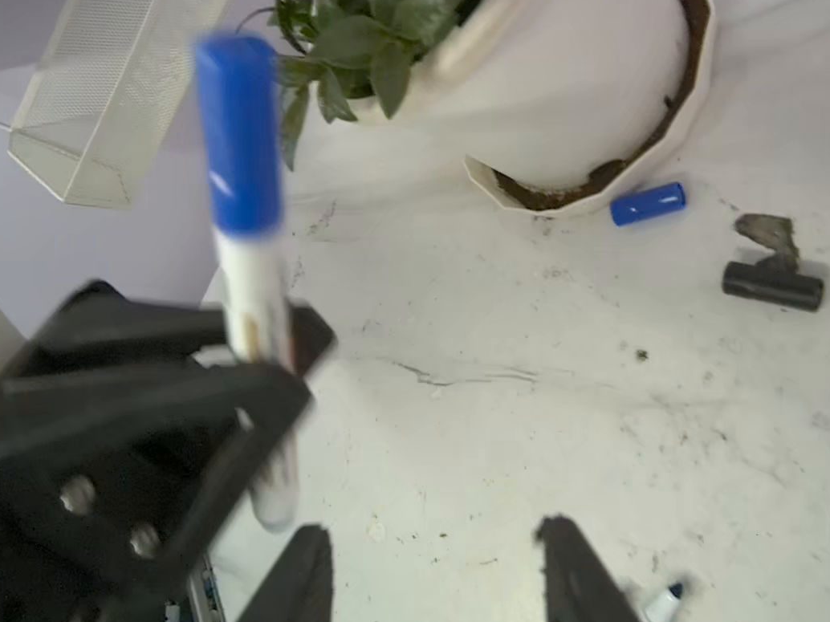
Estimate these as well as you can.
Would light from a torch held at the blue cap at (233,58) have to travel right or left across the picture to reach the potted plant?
right
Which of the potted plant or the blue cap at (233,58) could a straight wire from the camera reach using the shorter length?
the blue cap
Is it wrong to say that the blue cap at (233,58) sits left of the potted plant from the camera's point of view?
no
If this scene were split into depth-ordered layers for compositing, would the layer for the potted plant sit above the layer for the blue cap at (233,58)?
no
